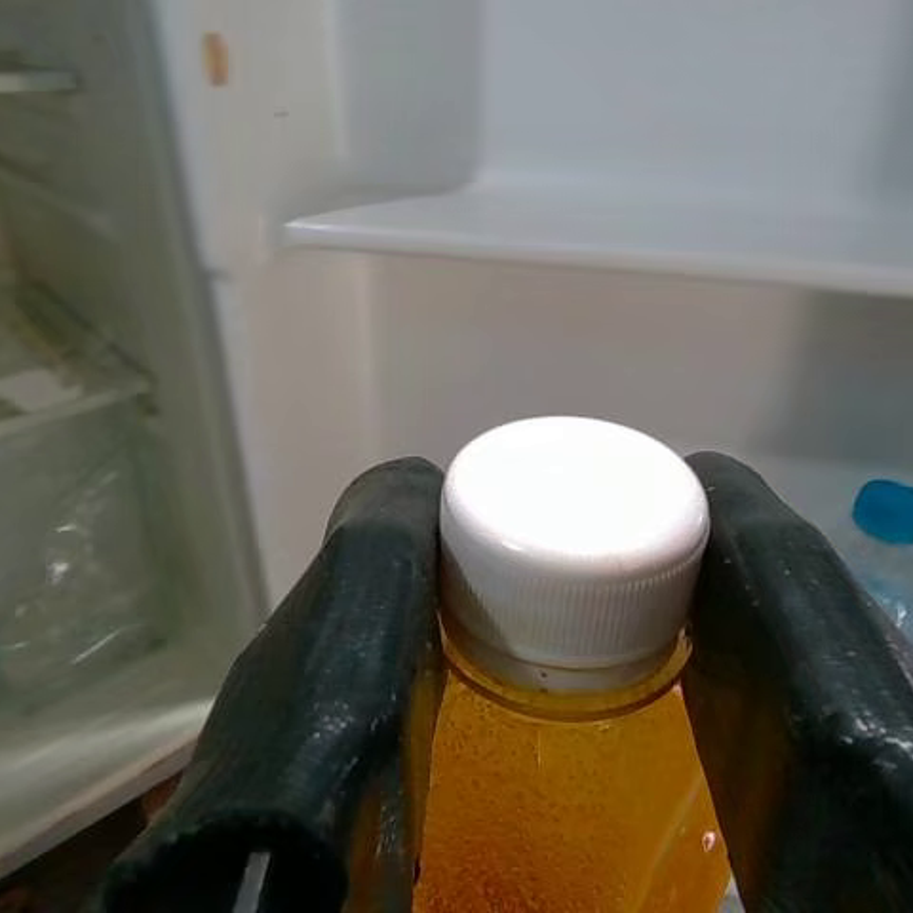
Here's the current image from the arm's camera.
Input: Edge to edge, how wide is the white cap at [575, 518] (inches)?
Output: 1.0
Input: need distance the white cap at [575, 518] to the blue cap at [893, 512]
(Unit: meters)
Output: 0.281
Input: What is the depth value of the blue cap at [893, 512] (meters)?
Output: 0.311
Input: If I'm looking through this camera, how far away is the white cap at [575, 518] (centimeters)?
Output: 7.5
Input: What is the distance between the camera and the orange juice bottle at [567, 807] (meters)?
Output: 0.089
